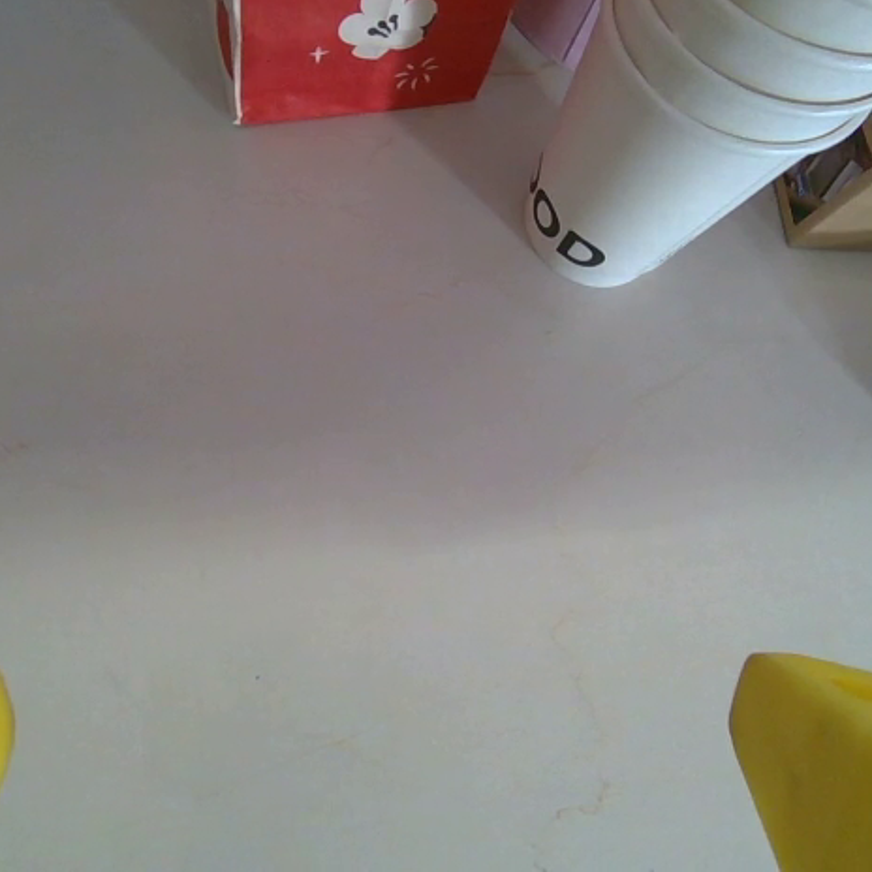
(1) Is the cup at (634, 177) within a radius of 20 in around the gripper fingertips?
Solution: Yes.
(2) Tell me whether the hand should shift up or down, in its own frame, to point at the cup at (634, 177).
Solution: Up.
